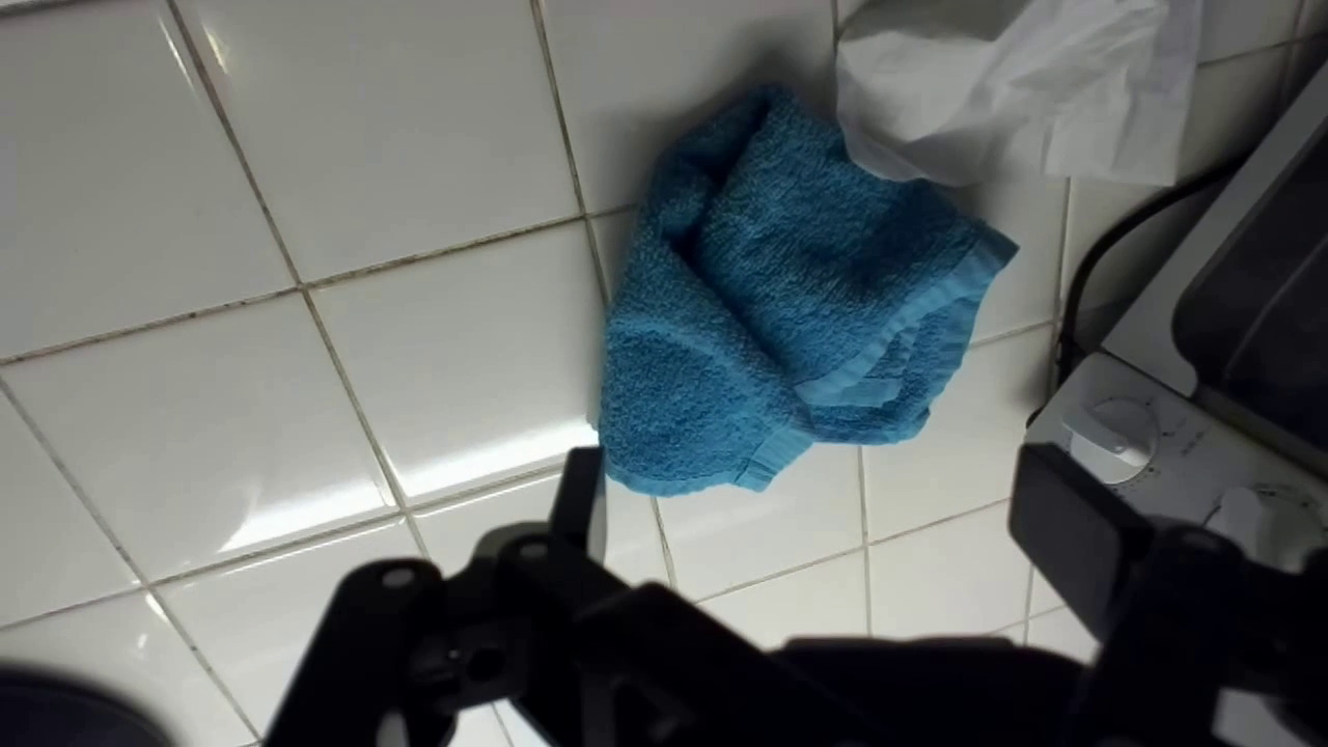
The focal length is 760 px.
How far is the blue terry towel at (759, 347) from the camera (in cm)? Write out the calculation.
Actual size ~ 15.1 cm
Opposite edges: (676, 493), (861, 171)
Size in the image = sqrt((861 - 676)**2 + (493 - 171)**2) = 371 px
Depth = focal length * actual size / size in the image = 760 * 15.1 / 371 = 30.9 cm
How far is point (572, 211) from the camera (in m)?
0.30
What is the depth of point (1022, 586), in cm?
48.5
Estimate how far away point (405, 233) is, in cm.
29.0
